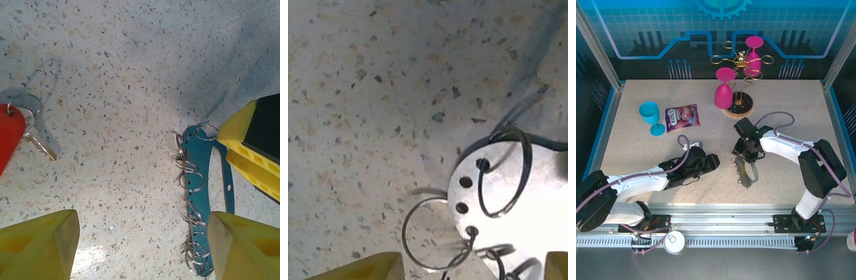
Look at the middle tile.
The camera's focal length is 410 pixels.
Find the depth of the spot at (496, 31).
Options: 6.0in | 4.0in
4.0in
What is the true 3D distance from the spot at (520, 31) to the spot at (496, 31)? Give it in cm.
0.6cm.
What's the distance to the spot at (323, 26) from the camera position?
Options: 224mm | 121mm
121mm
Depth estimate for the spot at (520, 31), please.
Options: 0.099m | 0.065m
0.099m
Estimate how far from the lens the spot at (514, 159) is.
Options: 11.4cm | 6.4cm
11.4cm
